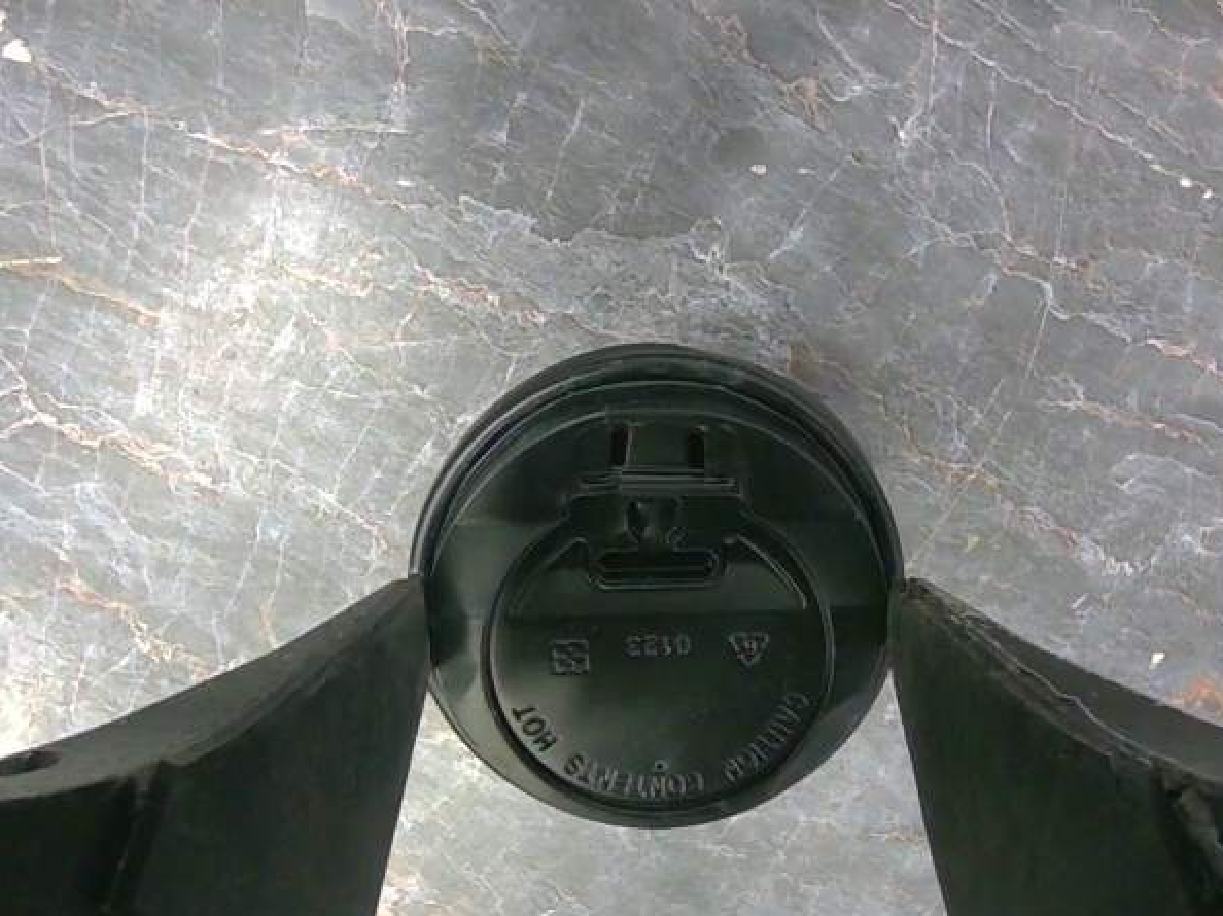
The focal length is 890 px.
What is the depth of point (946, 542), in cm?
25.9
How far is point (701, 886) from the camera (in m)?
0.285
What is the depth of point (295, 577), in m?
0.254
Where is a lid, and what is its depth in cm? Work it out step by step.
Pixel: (655, 554)
Edge pixels: (617, 821), (689, 351)
Size in pixels = √((689 − 617)² + (821 − 351)²) = 475 px
Real size ≈ 8.4 cm
Depth = focal length × real size / size in pixels = 890 × 8.4 / 475 = 15.7 cm
